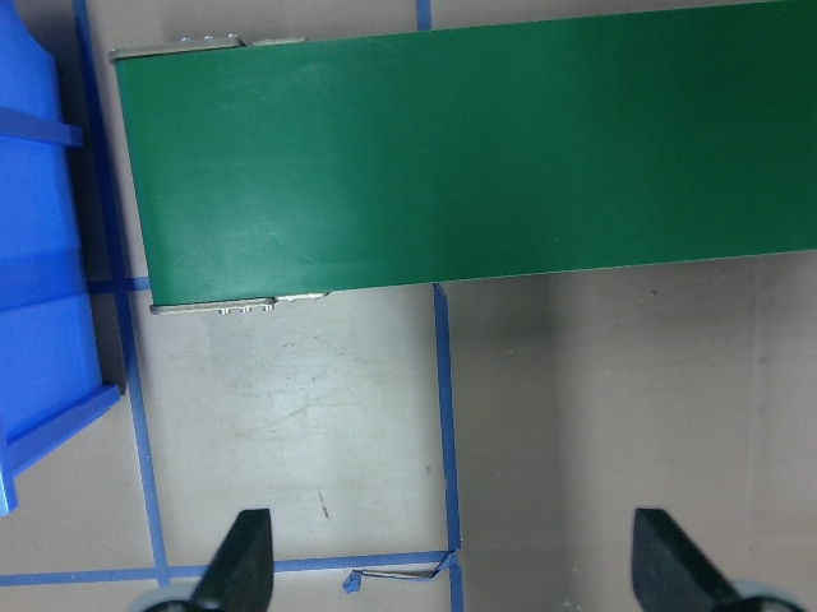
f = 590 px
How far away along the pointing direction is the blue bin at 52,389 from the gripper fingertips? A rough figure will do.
22 cm
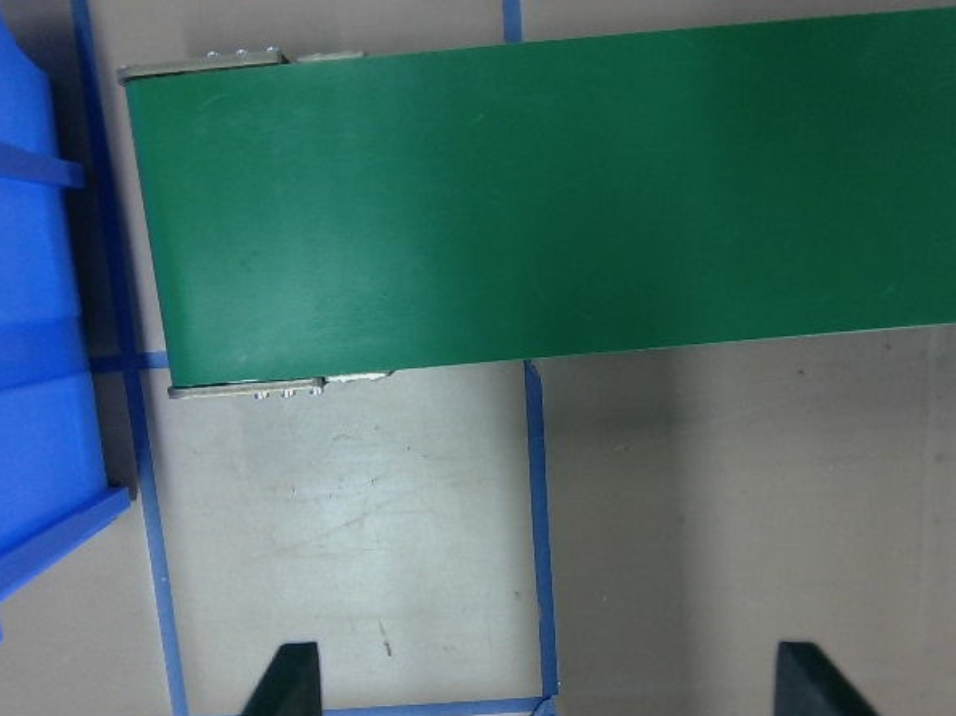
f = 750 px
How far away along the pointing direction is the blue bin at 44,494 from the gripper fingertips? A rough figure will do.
22 cm
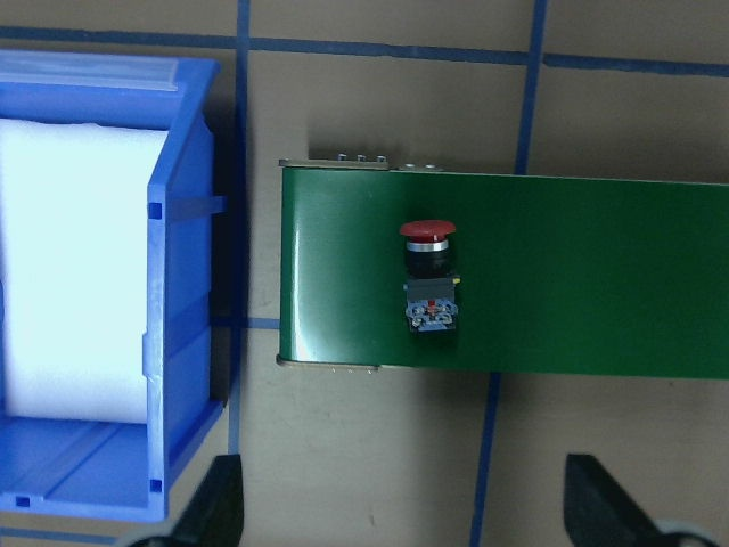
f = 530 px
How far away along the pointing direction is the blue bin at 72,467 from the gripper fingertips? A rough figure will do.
23 cm
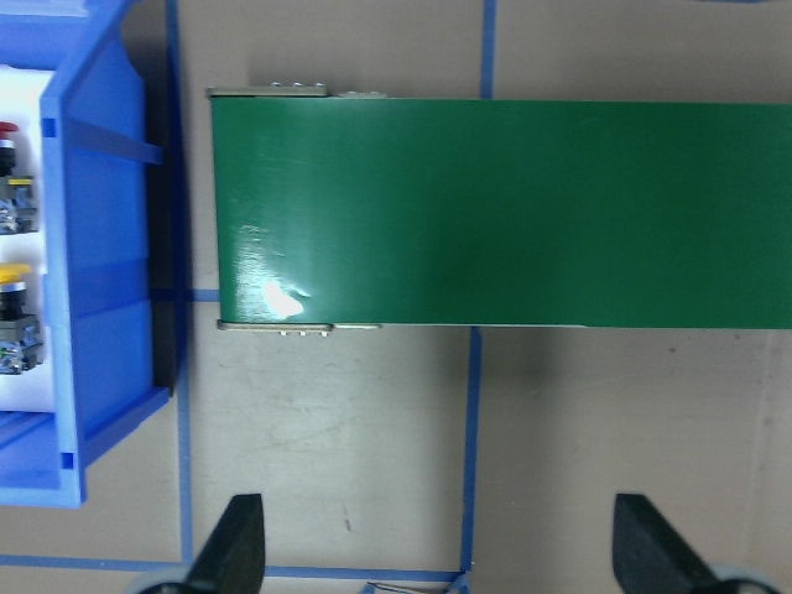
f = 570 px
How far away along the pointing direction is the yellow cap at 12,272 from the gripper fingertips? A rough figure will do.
25 cm
